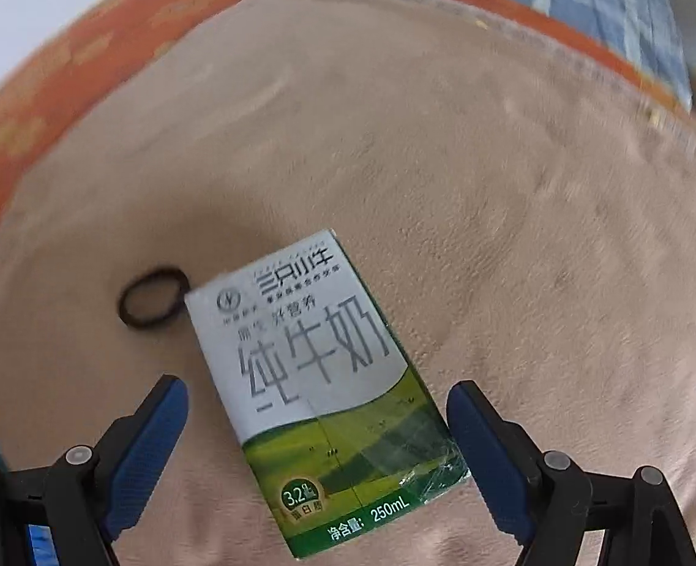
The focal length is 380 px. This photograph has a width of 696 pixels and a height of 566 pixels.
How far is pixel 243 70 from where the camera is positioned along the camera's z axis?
0.25 meters

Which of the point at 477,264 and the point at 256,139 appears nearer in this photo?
the point at 477,264

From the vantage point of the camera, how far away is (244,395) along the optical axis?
113 mm

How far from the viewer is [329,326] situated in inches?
4.89

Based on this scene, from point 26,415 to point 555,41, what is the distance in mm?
504

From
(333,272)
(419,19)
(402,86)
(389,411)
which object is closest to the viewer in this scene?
(389,411)

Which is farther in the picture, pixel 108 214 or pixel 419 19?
pixel 419 19

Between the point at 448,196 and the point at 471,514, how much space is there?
0.16 meters

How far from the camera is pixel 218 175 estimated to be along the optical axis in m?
0.21

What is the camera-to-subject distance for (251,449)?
0.345 feet

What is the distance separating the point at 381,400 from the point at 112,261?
176 mm

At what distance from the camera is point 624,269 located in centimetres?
17.3

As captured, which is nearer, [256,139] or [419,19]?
[256,139]

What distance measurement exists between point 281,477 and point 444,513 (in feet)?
0.27

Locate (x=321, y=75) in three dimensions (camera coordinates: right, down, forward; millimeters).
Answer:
(-16, -148, 240)

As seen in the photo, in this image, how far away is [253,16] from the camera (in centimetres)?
29.2

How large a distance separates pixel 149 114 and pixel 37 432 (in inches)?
9.57

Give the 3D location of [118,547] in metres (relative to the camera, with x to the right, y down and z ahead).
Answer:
(-0.114, 0.139, 0.131)

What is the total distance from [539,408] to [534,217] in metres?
0.10

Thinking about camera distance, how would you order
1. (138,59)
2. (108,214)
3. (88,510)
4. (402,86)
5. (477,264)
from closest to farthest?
(88,510), (477,264), (108,214), (402,86), (138,59)

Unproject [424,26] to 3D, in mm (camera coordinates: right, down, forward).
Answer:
(70, -216, 262)

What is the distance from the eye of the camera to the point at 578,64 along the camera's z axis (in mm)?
242

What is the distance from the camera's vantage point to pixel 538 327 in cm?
16.5
